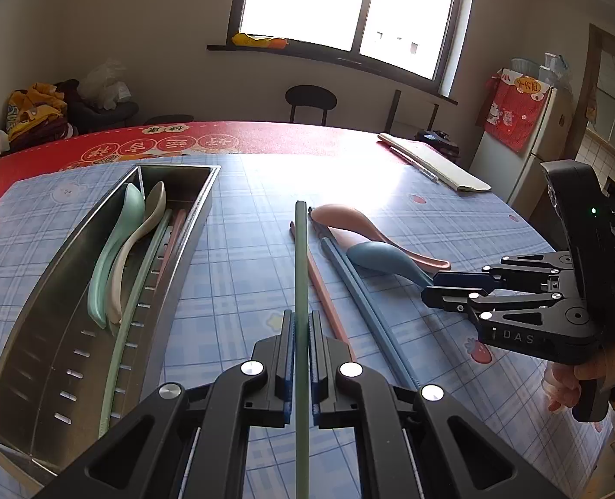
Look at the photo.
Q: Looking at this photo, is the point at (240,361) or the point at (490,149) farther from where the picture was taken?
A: The point at (490,149).
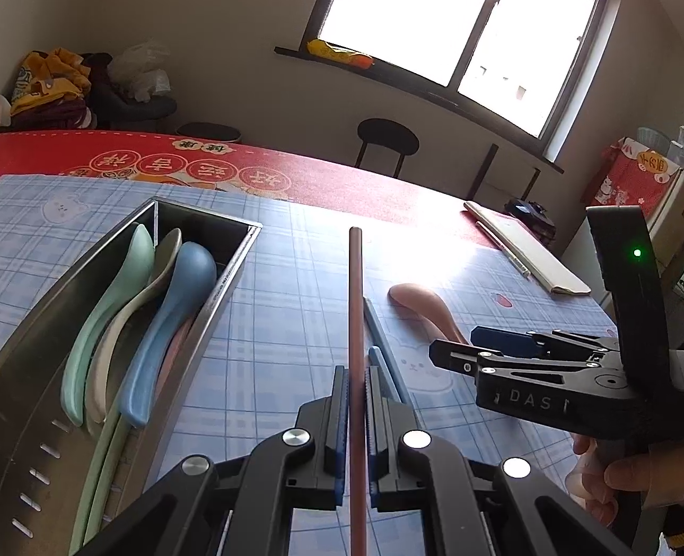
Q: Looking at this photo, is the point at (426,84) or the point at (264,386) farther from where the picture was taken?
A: The point at (426,84).
